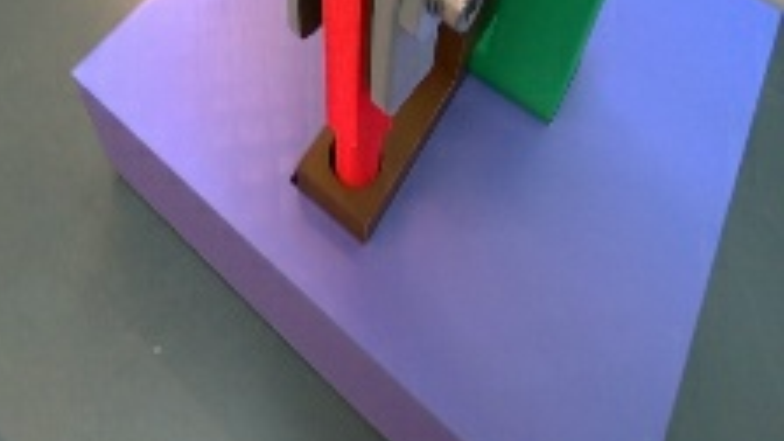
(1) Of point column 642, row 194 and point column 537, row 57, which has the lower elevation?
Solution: Point column 642, row 194.
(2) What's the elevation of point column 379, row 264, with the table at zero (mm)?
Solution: 53 mm.
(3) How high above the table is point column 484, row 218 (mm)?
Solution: 54 mm.
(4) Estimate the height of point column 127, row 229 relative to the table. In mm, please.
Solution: 0 mm.
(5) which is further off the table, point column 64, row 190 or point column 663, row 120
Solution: Point column 663, row 120.
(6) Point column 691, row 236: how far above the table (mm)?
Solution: 54 mm.
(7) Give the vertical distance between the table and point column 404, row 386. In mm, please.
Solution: 53 mm.
